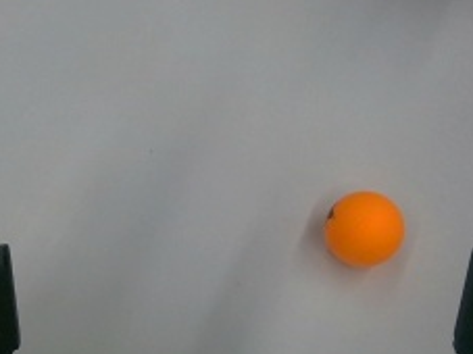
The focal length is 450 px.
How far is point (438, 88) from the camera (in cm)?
29.0
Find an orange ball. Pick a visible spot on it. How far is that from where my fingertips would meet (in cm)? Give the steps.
Where the fingertips would meet: pixel (234, 261), depth: about 11.4 cm
Orange ball: pixel (363, 228), depth: about 22.6 cm
Forward = object depth - fingertip depth = 22.6 - 11.4 = 11.2 cm
Right of the fingertips: about 7.4 cm
Down from the fingertips: about -0.9 cm
Distance = sqrt(forward^2 + right^2 + down^2) = sqrt(11.2^2 + 7.4^2 + (-0.9)^2) = 13.5 cm
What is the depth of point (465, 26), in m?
0.304
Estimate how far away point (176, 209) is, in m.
0.282
